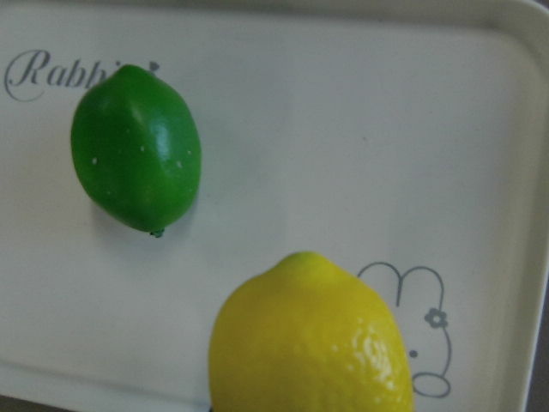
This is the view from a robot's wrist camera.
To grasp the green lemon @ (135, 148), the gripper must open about 0.064 m.
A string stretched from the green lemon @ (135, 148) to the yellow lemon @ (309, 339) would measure 0.098 m.
